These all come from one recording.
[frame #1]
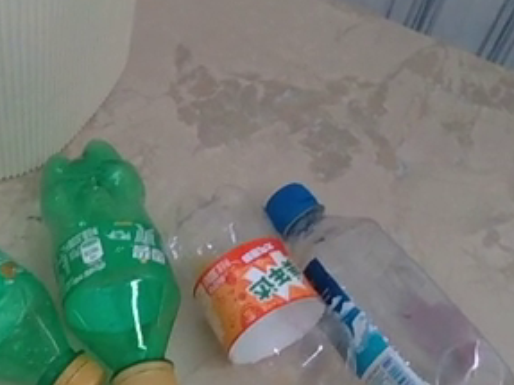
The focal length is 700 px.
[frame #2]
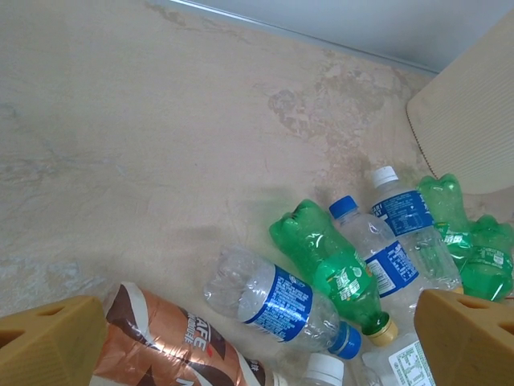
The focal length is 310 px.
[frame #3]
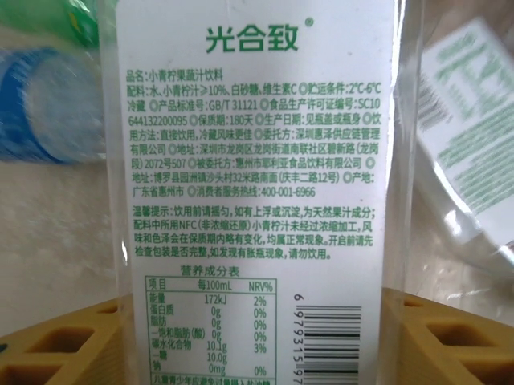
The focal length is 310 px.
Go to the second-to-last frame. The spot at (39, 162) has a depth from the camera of 27.5 cm.
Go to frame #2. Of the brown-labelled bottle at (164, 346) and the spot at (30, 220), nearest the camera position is the brown-labelled bottle at (164, 346).
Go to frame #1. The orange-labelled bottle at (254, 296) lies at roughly 35.2 cm from the camera.
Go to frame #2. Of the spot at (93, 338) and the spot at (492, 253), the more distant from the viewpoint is the spot at (492, 253).
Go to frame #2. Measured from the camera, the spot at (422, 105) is 53.1 cm away.
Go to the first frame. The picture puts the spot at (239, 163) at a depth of 49.5 cm.
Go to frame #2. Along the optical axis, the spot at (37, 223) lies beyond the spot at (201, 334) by 3.4 cm.
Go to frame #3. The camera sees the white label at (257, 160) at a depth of 6.2 cm.
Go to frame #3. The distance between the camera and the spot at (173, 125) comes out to 6.2 cm.
